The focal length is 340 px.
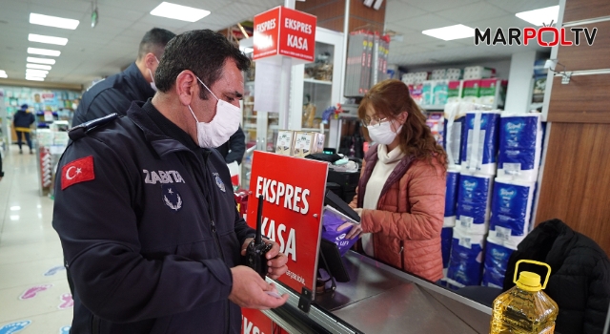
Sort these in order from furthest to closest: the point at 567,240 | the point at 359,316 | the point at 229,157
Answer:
the point at 229,157
the point at 567,240
the point at 359,316

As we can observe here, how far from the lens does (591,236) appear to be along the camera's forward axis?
8.08ft

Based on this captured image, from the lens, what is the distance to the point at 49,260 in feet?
12.2

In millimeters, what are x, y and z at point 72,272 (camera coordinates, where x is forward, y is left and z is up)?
(723, 490, -222)

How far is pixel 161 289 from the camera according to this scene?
0.75 m

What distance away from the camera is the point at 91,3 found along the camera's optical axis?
19.8 ft

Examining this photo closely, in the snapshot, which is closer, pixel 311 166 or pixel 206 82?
pixel 206 82

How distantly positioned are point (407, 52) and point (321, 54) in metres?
5.43

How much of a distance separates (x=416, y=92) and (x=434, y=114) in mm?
1882

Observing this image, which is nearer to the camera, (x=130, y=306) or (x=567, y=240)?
(x=130, y=306)

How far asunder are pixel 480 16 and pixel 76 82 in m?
23.7

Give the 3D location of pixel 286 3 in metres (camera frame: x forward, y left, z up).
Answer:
(3.11, 0.17, 1.48)

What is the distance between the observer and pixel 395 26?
6.53 metres

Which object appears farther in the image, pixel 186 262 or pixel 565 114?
pixel 565 114

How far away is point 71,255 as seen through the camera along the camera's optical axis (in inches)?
28.9

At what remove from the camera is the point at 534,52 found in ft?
24.8

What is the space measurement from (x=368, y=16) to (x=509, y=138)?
2.56 meters

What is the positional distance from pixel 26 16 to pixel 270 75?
22.9 feet

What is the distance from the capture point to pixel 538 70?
7336mm

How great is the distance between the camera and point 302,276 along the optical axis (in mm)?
1290

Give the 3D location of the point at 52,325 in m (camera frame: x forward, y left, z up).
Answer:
(2.58, 1.90, -1.20)

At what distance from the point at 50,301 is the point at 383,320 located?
9.97 ft

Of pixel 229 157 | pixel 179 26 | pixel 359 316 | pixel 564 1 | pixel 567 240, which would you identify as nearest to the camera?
pixel 359 316
